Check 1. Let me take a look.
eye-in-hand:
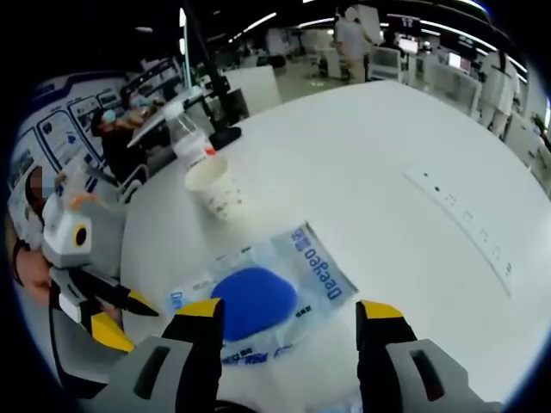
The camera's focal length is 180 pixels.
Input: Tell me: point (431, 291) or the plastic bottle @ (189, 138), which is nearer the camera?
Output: Point (431, 291)
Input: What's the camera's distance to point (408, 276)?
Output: 166 mm
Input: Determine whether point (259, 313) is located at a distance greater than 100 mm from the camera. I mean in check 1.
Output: Yes
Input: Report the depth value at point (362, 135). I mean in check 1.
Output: 333 mm
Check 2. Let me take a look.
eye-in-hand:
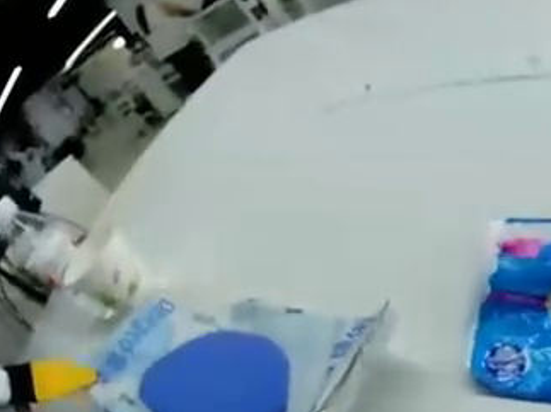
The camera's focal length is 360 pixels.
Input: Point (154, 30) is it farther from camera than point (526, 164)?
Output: Yes
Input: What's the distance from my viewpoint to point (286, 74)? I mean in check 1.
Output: 3500 mm
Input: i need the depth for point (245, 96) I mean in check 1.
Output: 1560 mm
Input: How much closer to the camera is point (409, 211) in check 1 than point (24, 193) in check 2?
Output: 417 mm
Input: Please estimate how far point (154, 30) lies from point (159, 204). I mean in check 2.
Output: 3008 mm
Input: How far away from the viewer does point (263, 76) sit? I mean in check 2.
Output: 674 mm
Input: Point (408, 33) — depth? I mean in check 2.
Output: 495 mm
